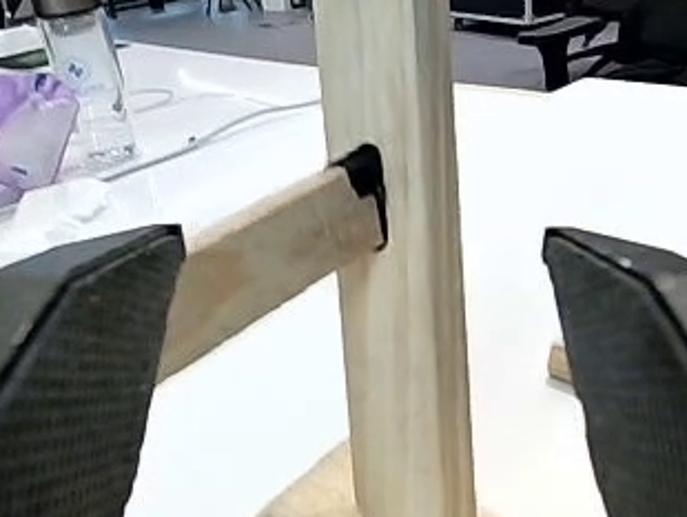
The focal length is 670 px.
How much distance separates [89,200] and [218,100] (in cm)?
33.8

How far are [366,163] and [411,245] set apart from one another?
25 millimetres

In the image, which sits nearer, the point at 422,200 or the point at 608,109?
the point at 422,200

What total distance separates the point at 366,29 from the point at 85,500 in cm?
13.3

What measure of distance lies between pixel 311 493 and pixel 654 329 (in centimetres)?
19.6

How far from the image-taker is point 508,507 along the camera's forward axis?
253mm

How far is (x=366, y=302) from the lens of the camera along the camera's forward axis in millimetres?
195

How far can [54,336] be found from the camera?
6.7cm

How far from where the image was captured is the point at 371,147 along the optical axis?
0.178 metres

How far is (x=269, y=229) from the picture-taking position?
0.523 feet

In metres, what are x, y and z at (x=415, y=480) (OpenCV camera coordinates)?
(0.021, 0.064, 0.202)

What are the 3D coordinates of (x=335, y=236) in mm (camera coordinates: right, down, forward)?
(-2, -6, 172)

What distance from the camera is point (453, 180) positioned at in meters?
0.178

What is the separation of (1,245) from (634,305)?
55.7 cm

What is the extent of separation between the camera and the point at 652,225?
0.420m

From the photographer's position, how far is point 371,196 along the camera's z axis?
178 mm

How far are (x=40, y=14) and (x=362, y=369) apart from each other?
1.862 feet

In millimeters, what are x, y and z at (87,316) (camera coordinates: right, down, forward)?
(-27, 6, 73)

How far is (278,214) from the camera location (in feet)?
0.526
